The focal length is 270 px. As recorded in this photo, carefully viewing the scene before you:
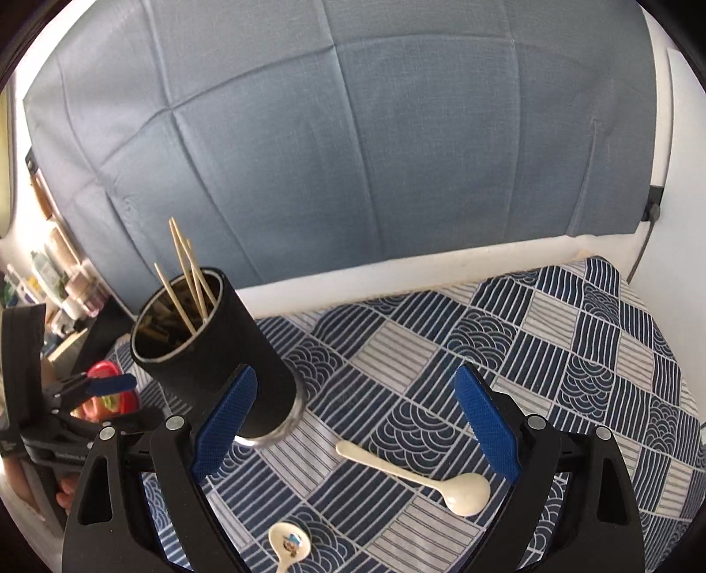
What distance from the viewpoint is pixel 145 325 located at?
0.628ft

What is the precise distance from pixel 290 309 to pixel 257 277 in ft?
0.280

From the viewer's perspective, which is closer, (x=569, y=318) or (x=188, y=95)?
(x=188, y=95)

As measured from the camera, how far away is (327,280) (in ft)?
1.362

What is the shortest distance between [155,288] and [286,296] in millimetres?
282

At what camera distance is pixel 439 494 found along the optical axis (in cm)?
18.4

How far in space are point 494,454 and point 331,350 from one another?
0.855 ft

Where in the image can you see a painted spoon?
(289, 542)

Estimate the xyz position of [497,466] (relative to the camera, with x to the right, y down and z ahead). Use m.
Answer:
(0.048, 0.057, 0.066)

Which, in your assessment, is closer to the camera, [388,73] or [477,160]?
[388,73]

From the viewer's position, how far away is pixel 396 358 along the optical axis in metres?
0.300

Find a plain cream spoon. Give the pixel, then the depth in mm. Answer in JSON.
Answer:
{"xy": [466, 494], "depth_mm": 168}

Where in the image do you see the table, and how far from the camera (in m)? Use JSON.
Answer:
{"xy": [552, 335], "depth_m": 0.263}

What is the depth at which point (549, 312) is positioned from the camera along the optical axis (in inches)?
11.33

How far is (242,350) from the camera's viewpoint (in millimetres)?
196

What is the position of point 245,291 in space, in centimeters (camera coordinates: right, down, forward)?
(-18.0, -0.3, 43.8)

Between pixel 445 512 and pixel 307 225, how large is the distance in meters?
0.369

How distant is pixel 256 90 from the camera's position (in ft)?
0.734

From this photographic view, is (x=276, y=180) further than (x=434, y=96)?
Yes

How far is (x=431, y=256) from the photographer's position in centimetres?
39.8
